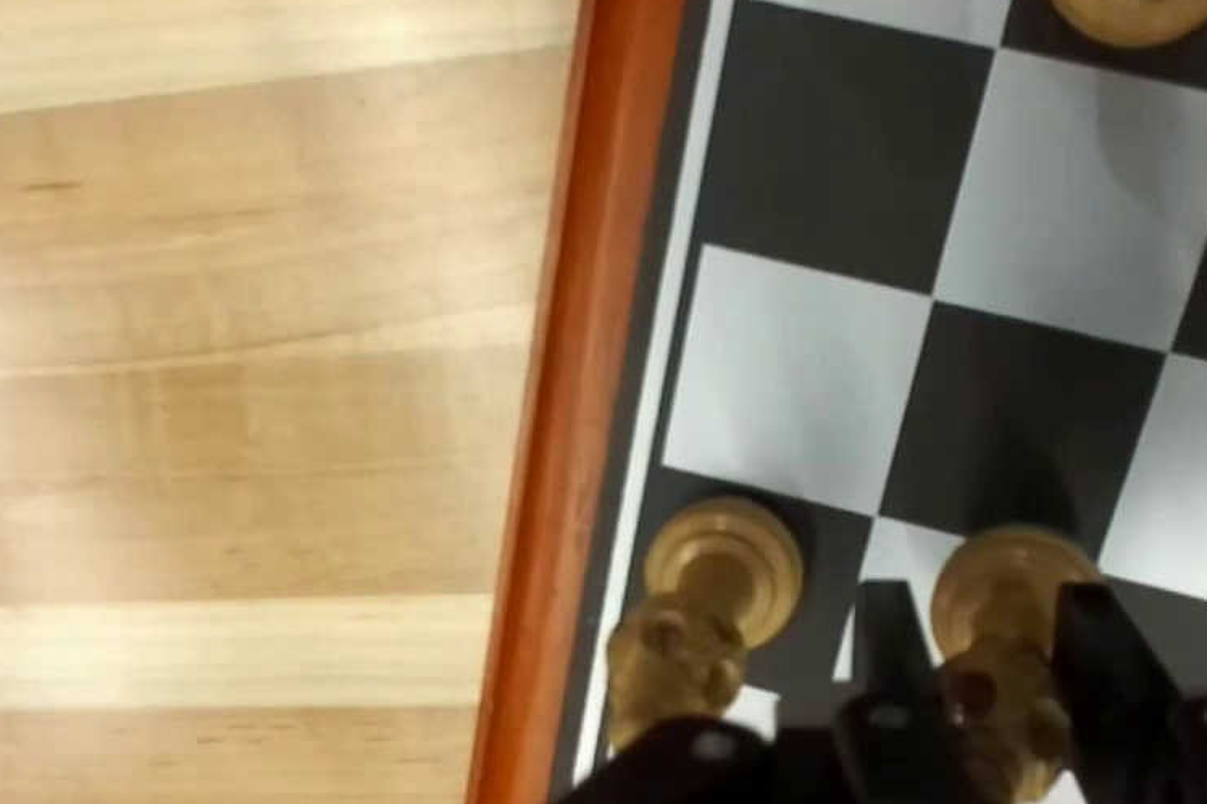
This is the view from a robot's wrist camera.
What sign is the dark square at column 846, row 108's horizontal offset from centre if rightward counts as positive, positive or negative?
positive

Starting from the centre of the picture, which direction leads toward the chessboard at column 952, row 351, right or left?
right

